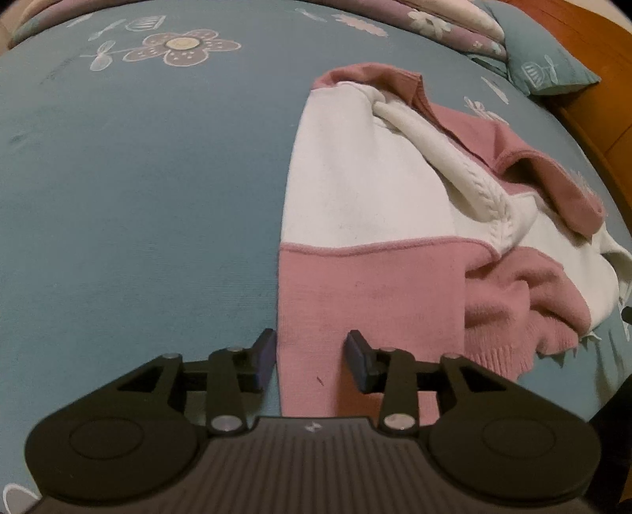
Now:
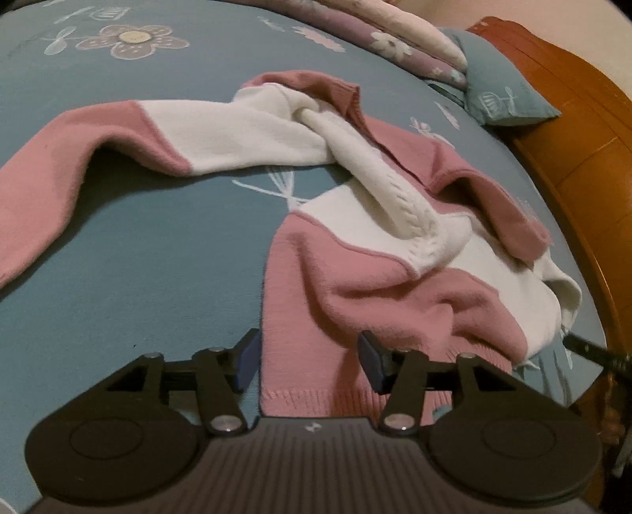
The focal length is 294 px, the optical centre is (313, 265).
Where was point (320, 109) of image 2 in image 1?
[387, 100]
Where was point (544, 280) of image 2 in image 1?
[602, 252]
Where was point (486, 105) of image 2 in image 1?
[529, 75]
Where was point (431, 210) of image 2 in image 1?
[504, 193]
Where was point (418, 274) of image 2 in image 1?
[499, 255]
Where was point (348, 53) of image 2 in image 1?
[391, 37]
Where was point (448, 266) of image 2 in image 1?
[520, 244]
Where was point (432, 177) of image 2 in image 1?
[496, 158]
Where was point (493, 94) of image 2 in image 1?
[535, 63]
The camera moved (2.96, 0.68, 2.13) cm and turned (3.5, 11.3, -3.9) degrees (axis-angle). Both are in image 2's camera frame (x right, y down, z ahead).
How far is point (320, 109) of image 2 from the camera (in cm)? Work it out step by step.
In image 1: (387, 100)
Lens distortion: too large to triangulate
Depth by eye ≈ 29.2 cm
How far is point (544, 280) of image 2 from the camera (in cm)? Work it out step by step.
In image 1: (602, 252)
Lens distortion: too large to triangulate
Depth by eye ≈ 38.4 cm
